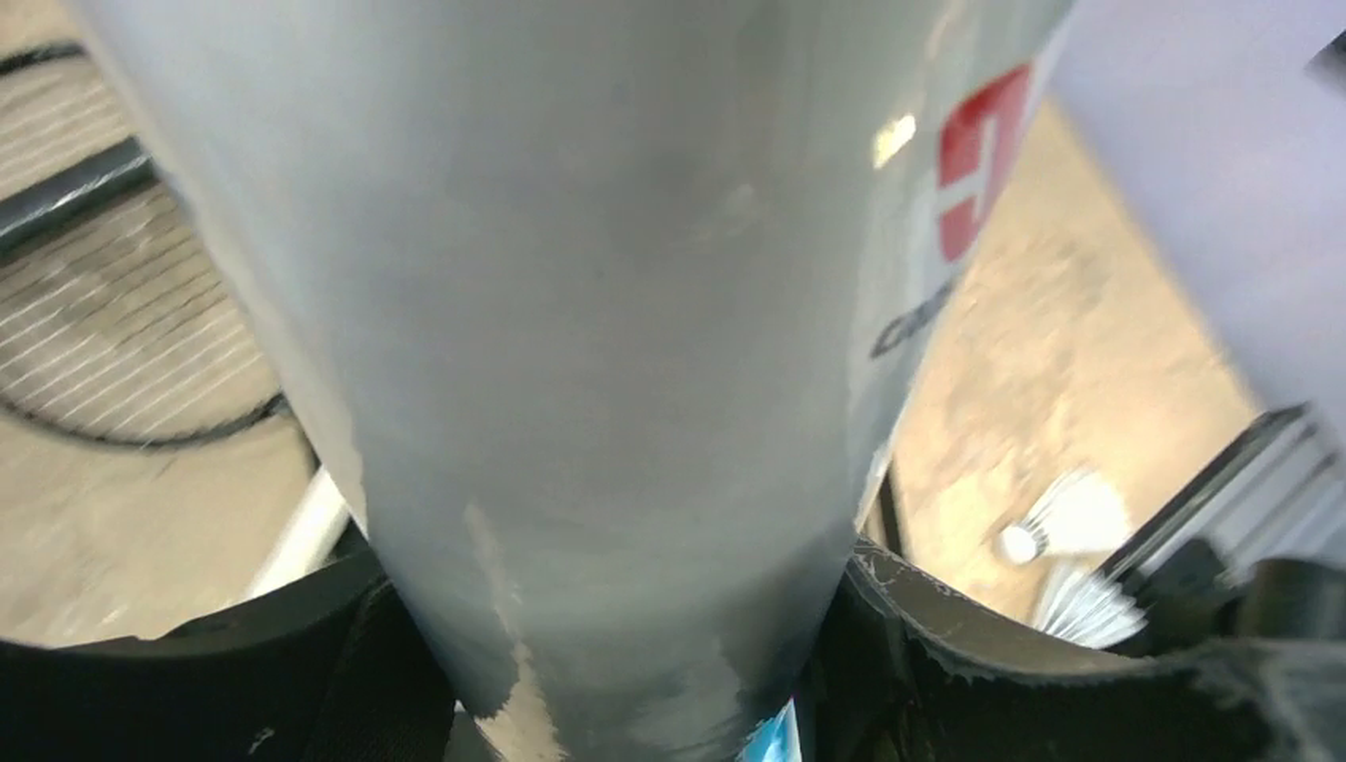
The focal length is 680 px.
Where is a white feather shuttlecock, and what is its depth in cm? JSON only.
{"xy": [1086, 615], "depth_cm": 45.6}
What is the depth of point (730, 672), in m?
0.089
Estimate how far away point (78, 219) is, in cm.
34.2
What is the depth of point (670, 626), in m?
0.078
